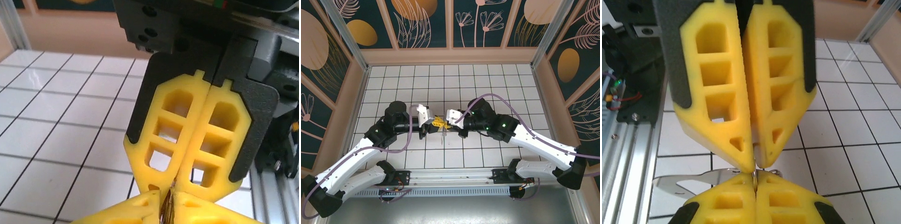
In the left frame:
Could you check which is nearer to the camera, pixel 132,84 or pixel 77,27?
pixel 132,84

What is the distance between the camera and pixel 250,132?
93 mm

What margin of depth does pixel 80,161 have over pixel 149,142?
358 mm

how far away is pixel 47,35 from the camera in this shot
826 mm

